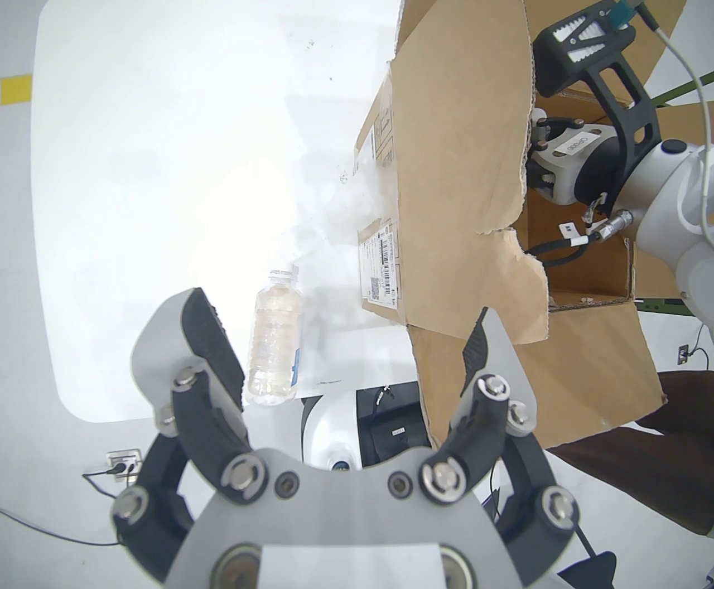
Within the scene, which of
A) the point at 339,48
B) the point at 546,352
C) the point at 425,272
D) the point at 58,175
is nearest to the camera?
the point at 425,272

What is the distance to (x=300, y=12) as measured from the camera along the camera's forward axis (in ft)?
1.141

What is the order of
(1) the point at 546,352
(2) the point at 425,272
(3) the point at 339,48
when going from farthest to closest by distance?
(3) the point at 339,48, (1) the point at 546,352, (2) the point at 425,272

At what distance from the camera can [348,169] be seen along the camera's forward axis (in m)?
0.383

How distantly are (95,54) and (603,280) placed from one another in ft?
2.362

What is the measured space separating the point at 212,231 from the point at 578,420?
457 millimetres

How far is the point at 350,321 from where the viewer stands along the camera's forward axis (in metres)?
0.398

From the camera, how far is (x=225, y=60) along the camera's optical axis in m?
0.335

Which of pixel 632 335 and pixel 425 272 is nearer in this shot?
pixel 425 272

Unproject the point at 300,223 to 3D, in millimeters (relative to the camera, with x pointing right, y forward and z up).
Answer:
(-64, 375, 103)

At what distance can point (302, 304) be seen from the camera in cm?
38.3

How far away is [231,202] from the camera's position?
35.4 centimetres

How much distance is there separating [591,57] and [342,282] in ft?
1.058

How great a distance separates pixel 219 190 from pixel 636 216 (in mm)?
424

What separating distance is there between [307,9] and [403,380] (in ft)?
1.841

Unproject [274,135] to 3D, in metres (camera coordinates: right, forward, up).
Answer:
(-0.099, 0.358, 0.221)

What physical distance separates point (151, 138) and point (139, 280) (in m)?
0.184

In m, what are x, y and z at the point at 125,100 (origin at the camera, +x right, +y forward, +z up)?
(-0.283, 0.314, 0.251)

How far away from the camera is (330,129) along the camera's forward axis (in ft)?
1.225

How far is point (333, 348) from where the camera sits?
39.6 centimetres

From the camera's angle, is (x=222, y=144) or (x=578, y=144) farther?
(x=222, y=144)

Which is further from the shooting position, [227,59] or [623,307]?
[227,59]

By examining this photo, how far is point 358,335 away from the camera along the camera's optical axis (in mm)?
402
